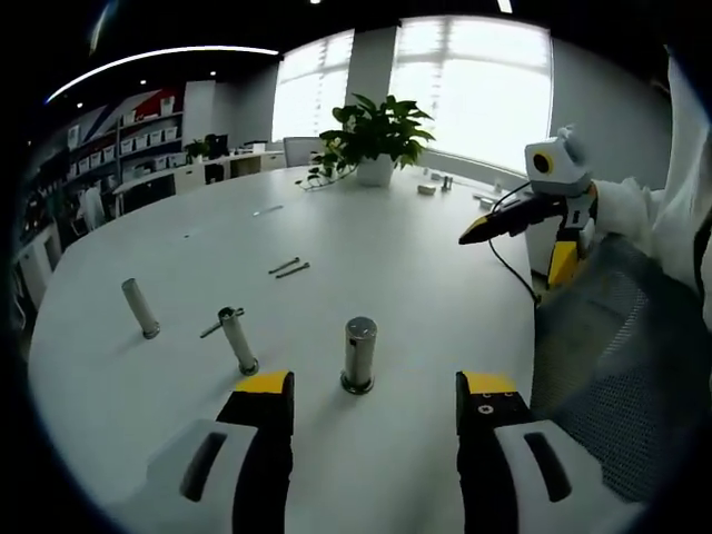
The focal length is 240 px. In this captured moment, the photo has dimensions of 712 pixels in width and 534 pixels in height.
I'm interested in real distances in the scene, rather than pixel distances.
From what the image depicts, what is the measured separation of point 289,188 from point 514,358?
0.774 metres

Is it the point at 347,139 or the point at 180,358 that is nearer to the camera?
the point at 180,358

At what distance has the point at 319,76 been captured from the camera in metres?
2.543

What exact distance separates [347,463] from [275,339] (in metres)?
0.129

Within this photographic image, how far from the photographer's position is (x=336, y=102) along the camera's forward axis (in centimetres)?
261.1

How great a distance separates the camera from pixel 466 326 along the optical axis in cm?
24.4

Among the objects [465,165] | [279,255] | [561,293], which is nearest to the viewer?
[561,293]

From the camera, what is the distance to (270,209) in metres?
0.522

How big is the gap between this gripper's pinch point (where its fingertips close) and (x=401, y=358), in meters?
0.091

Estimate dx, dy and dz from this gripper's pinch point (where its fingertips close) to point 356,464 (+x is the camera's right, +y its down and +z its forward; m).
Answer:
(-0.013, 0.069, 0.001)

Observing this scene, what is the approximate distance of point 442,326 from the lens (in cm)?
24.2

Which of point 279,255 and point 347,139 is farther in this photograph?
point 347,139

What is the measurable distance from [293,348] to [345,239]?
243mm

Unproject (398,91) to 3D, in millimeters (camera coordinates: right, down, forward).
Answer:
(317, -2028, 2081)

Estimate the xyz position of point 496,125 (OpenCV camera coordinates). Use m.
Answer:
(1.234, -1.432, 1.735)

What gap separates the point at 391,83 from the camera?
2.049m

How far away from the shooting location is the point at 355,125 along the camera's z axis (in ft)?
2.446

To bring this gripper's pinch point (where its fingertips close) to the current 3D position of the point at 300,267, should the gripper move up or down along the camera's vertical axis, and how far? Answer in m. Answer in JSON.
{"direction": "up", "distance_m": 0.064}

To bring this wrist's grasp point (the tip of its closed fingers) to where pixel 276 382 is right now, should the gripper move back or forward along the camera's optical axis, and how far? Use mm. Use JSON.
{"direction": "back", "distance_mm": 24}

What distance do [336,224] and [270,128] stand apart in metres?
4.320

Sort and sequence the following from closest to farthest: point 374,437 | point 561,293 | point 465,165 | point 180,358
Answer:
point 374,437 < point 180,358 < point 561,293 < point 465,165

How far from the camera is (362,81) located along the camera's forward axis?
2.191 m

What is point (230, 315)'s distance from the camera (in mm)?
137

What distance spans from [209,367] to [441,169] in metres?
2.498

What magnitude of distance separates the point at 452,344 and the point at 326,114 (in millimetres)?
3518

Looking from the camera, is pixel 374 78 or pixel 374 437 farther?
pixel 374 78

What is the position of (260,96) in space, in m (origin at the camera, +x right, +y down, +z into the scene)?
(-2.170, -3.458, 3.310)
